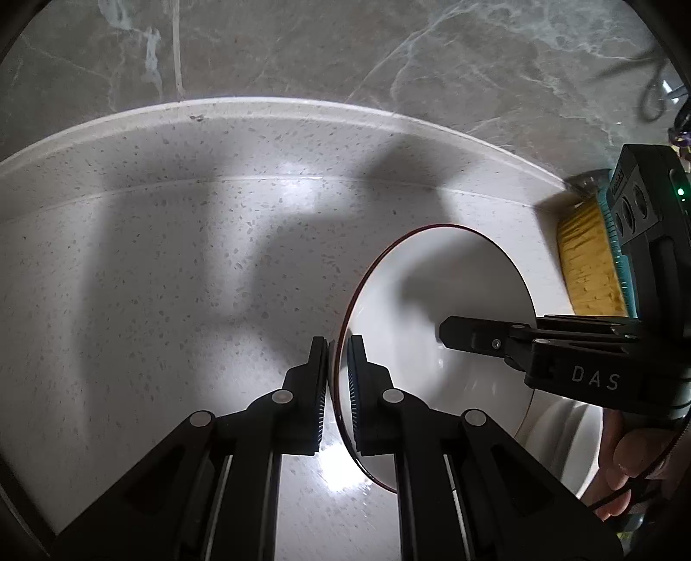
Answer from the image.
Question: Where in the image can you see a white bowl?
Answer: 445,294

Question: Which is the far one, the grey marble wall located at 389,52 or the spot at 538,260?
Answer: The spot at 538,260.

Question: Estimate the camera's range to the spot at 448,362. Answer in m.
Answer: 0.168 m.

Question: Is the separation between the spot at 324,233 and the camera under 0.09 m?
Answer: Nope.

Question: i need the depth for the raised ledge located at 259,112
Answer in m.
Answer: 0.138 m.

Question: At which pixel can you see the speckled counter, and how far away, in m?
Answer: 173,281, 0.167 m

